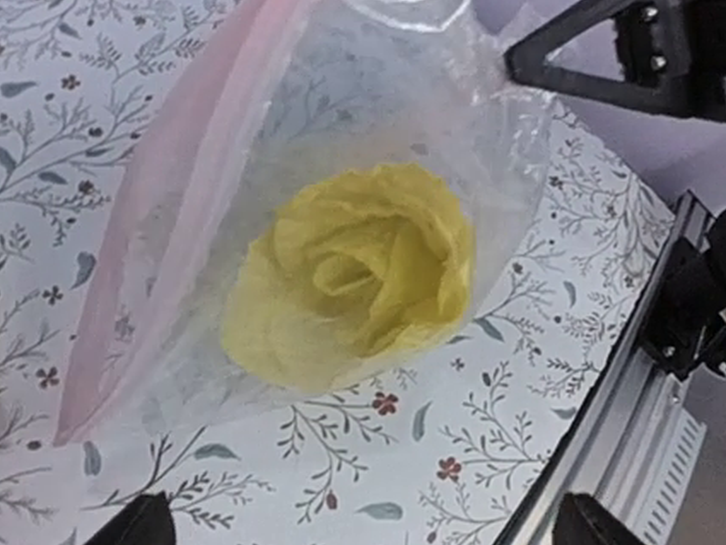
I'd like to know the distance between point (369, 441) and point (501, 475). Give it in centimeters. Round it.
Approximately 10 centimeters
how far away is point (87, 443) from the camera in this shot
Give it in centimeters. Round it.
Approximately 30 centimeters
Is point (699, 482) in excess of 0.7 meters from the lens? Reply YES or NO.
NO
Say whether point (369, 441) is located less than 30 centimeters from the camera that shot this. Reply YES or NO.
NO
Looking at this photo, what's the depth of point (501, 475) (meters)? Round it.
Approximately 0.39 meters
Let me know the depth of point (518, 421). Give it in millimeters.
Approximately 416 millimeters
